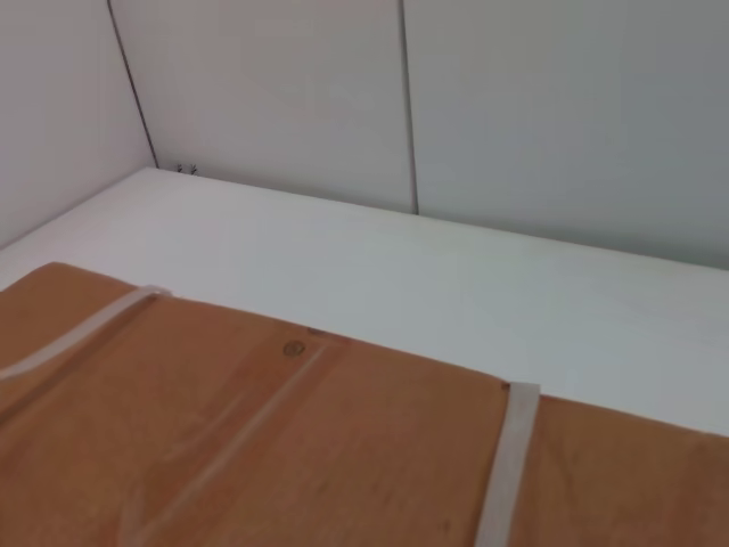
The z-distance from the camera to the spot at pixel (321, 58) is 0.625m.
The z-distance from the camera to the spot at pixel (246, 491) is 0.389m.
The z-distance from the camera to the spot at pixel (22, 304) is 0.586m.
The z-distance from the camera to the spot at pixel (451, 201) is 0.638m.
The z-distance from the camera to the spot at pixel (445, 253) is 0.595m.
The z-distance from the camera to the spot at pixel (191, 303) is 0.558m.
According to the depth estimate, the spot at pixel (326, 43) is 0.613m from the camera.
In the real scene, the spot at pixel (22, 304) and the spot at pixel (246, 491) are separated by 0.313m, point to point.
